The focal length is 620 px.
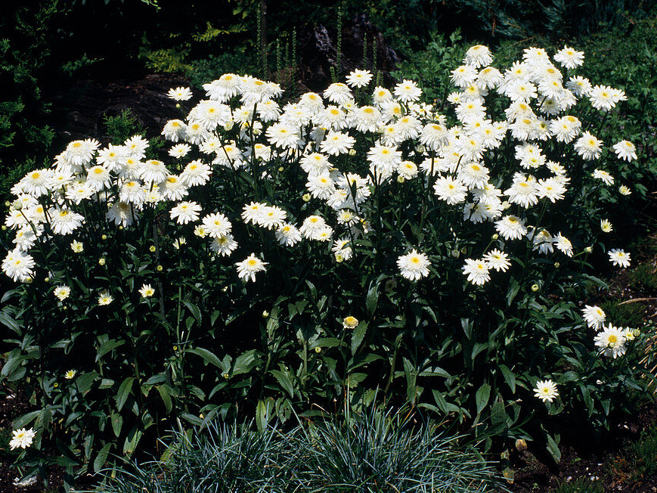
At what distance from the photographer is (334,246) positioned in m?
2.66

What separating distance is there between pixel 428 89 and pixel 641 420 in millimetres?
2555

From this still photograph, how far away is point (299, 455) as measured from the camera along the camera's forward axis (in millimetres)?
2499

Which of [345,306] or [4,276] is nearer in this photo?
[345,306]

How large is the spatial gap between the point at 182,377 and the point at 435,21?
499 cm

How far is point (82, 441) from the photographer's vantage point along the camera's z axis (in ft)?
9.13

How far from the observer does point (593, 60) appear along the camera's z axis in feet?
16.7

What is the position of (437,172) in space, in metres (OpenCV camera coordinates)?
(0.48, -0.33, 2.74)

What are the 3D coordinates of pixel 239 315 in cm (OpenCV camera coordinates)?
(-38, 30, 265)

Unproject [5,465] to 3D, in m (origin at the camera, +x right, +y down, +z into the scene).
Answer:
(-1.47, 1.00, 2.80)

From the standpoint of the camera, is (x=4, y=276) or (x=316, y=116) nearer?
(x=316, y=116)

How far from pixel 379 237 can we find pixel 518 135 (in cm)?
73

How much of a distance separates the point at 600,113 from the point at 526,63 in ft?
3.33

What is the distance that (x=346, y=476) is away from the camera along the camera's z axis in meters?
2.41

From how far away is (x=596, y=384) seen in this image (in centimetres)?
280

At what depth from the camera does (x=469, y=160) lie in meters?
2.59

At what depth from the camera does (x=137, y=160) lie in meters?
2.50

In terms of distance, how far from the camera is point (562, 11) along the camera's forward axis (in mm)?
6205

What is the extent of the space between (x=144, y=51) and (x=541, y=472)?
16.5 ft

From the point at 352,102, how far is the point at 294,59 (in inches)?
104

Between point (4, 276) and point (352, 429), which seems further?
point (4, 276)
